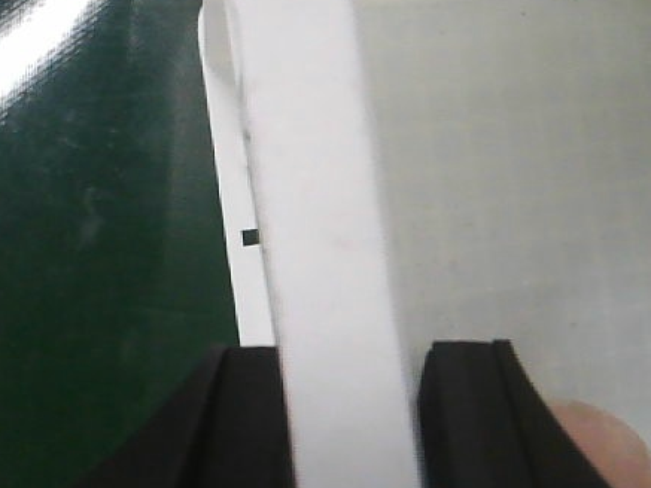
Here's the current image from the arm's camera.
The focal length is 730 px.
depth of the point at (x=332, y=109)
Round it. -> 0.09 meters.
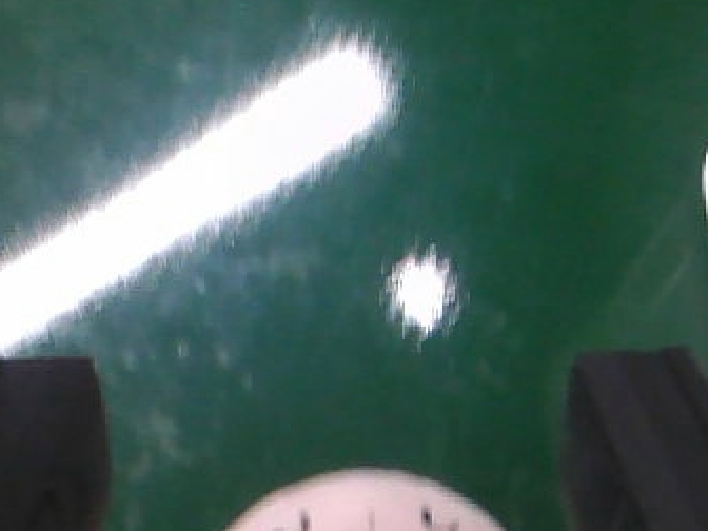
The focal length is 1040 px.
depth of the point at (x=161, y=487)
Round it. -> 0.28 meters.
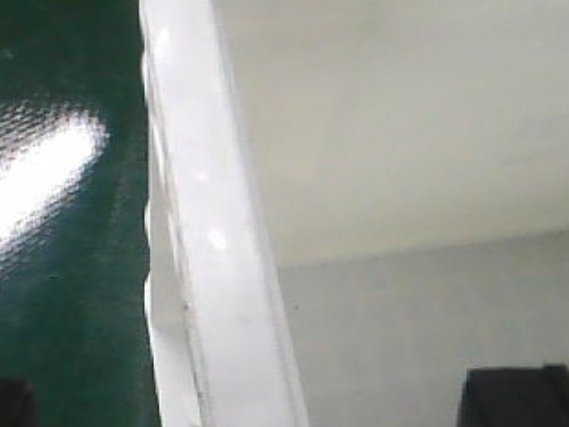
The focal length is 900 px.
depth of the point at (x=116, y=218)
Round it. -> 0.41 meters.
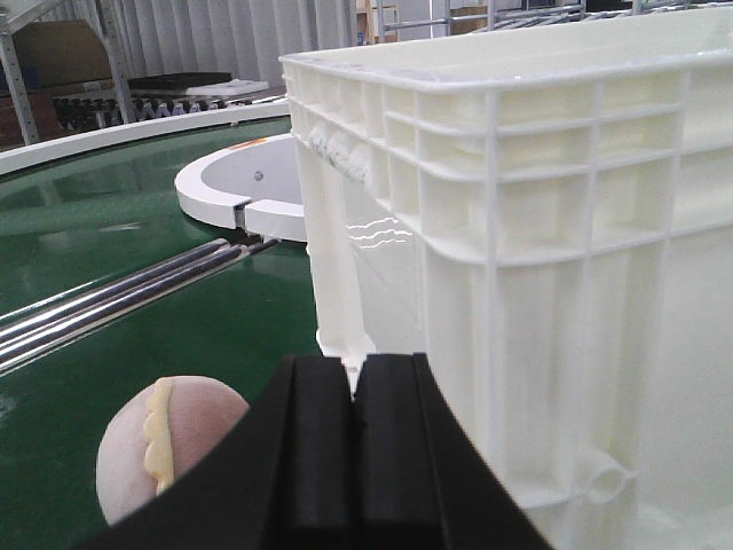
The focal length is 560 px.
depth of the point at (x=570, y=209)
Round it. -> 0.16 meters.
